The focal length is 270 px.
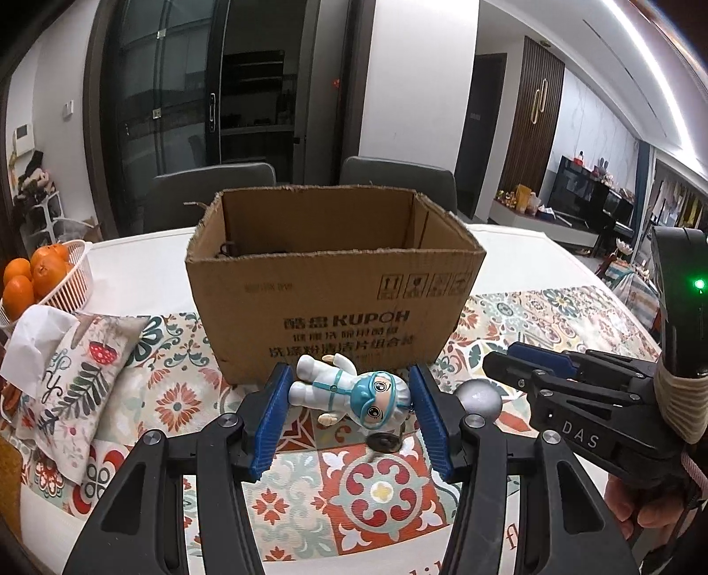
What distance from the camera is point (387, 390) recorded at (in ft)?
0.342

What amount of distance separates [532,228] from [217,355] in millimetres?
2838

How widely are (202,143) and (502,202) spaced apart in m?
2.562

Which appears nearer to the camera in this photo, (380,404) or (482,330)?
(380,404)

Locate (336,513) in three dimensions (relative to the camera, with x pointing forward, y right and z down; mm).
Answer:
(166, -12, 167)

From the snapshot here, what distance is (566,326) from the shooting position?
369 mm

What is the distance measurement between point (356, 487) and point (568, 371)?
0.182m

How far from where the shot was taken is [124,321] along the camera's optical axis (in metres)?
0.238

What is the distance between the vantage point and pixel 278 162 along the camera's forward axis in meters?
2.800

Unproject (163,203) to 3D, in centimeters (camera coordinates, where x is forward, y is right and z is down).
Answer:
(52.8, -46.6, -24.3)

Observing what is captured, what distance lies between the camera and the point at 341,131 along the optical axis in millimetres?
1244

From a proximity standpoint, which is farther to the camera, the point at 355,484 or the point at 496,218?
the point at 496,218

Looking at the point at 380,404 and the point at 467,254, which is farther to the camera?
the point at 467,254

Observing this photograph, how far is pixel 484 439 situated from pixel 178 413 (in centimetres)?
26.4

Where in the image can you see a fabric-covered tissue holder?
(80, 376)

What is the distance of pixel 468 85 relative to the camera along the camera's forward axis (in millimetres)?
1036

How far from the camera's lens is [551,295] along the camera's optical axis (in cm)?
44.4

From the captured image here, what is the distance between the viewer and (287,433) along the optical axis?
0.219 m
